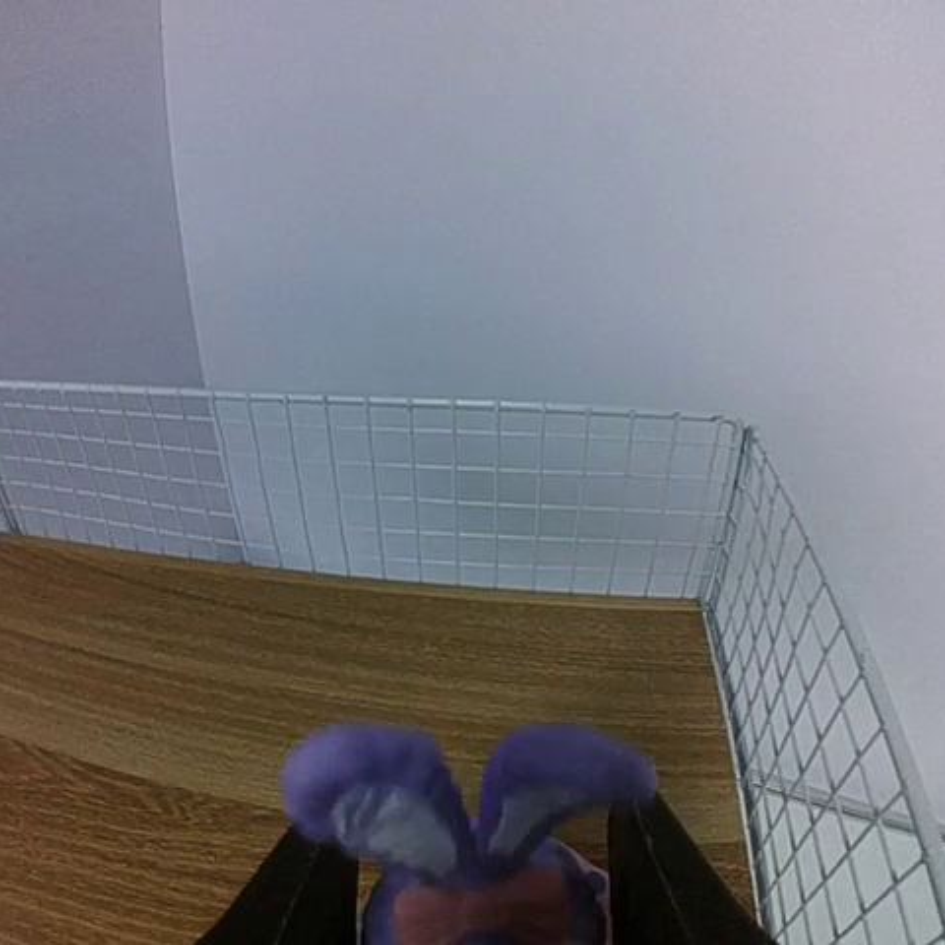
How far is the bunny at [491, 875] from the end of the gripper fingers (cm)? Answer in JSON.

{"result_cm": 1.0}

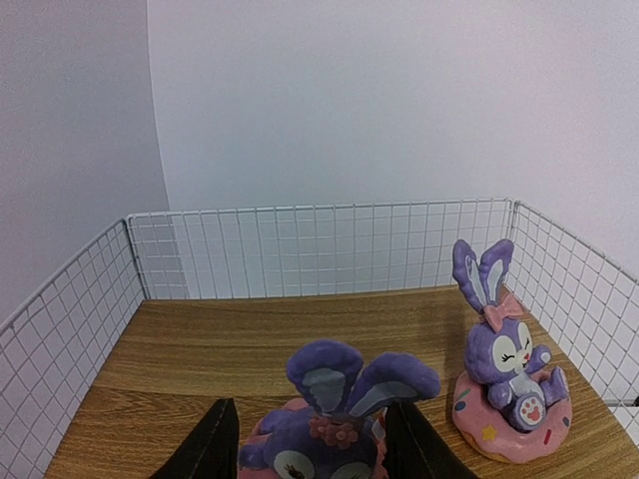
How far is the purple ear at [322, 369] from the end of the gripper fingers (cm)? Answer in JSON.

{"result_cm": 3.1}

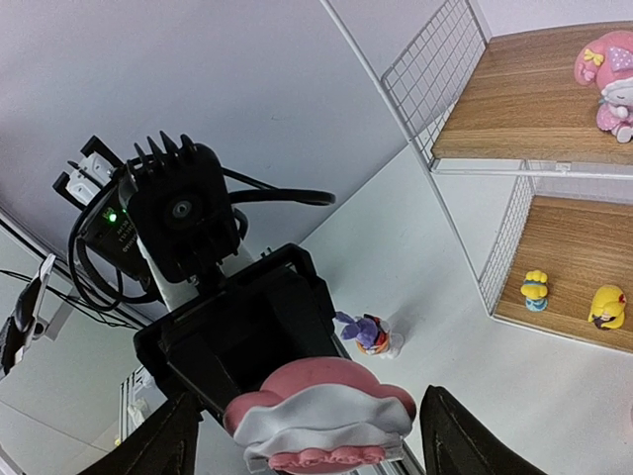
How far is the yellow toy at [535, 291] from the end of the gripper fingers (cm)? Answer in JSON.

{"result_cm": 31.0}

